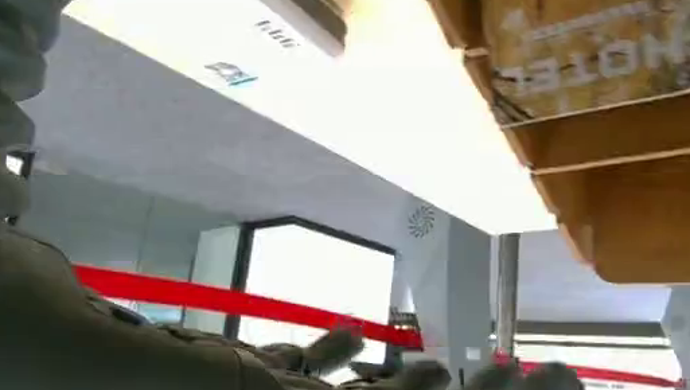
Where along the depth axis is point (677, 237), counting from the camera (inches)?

8.0 inches

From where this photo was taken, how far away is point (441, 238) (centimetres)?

160.4 centimetres

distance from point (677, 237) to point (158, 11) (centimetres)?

25.4 centimetres

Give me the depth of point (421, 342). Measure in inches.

60.0 inches

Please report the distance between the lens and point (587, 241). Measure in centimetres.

22.3 centimetres

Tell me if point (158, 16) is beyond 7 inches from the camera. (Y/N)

Y

